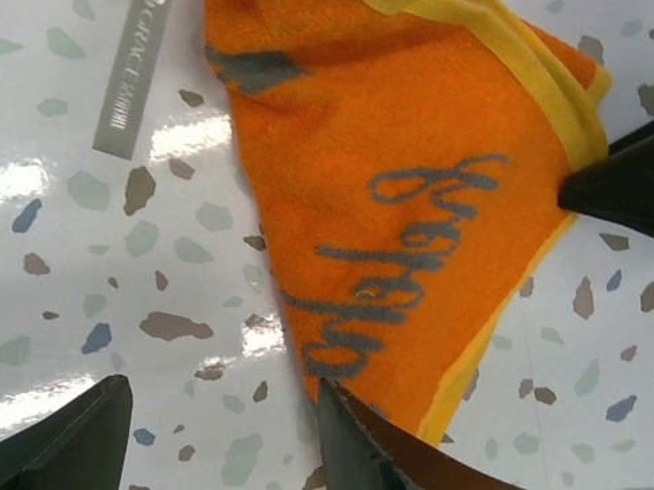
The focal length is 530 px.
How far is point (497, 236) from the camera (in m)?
0.222
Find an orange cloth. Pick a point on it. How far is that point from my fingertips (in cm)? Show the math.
Where the fingertips would meet: at (221, 387), depth: about 14.8 cm
Orange cloth: at (413, 124), depth: about 20.4 cm
Forward = object depth - fingertip depth = 20.4 - 14.8 = 5.6 cm
Right of the fingertips: about 7.2 cm
Down from the fingertips: about -9.3 cm
Total distance = sqrt(forward^2 + right^2 + down^2) = sqrt(5.6^2 + 7.2^2 + (-9.3)^2) = 13.0 cm
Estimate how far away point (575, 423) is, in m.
0.273
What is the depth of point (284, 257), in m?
0.218
